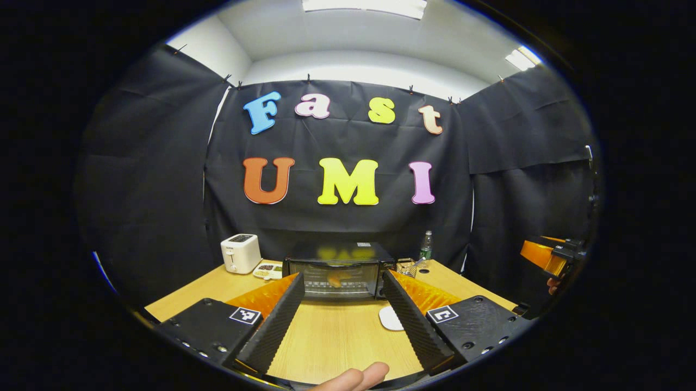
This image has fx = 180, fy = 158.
quick check: the surface at (218, 203) or the surface at (341, 86) closer to cam? Answer: The surface at (218, 203)
Say which is nearer to the lens: the surface at (401, 113) or the surface at (253, 150). Answer: The surface at (253, 150)
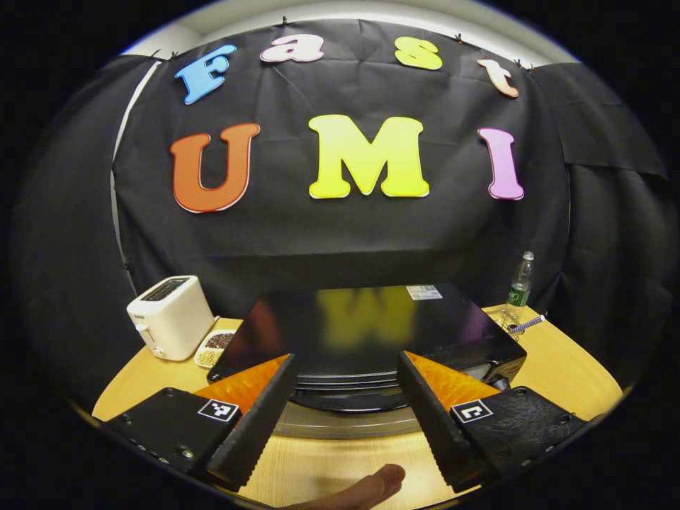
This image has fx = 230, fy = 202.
quick check: the bottle at (521, 280) or the black electric oven at (369, 322) closer to cam? Answer: The black electric oven
Say which is nearer to the lens: the white toaster at (171, 314) or the striped stick at (525, 326). Answer: The striped stick
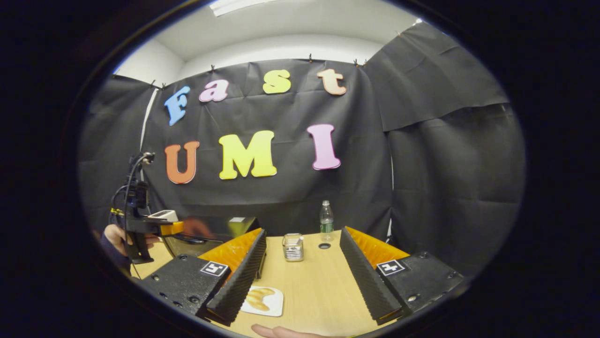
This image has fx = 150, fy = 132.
quick check: the bottle at (326, 218) or the oven at (210, 235) closer to cam? Answer: The oven
